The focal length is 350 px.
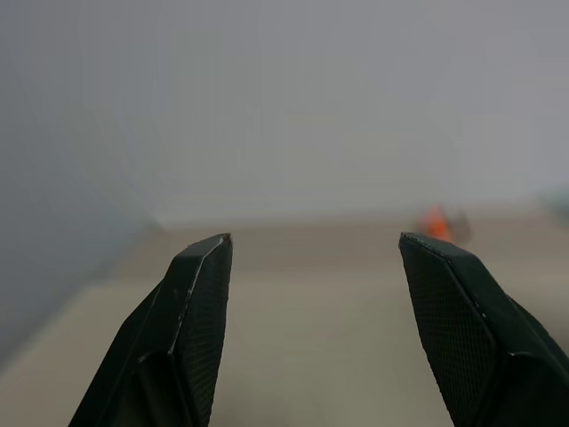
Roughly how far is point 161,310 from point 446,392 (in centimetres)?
6.2

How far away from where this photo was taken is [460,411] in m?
0.07

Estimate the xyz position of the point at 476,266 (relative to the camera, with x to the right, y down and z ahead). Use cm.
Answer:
(4.0, 1.1, 7.2)

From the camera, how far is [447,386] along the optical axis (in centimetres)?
7.4

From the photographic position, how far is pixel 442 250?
79 mm

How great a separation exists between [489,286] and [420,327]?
0.03 meters

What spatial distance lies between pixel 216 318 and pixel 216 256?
14mm

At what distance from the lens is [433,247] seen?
3.21 inches

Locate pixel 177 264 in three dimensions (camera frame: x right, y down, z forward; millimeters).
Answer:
(-23, 11, 75)

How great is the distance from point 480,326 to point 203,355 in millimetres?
53

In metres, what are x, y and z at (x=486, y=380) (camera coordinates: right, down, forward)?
(0.035, 0.029, 0.061)

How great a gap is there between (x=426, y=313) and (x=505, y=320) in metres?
0.03

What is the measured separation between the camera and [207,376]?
72 millimetres

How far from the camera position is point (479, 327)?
0.203ft

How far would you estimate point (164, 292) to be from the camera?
6.7 cm

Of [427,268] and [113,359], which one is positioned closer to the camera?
[113,359]

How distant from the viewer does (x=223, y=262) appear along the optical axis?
9.1 cm

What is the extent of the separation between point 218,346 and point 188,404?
2.0 centimetres

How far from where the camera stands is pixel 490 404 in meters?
0.06

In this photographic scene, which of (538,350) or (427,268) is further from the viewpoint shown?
(427,268)
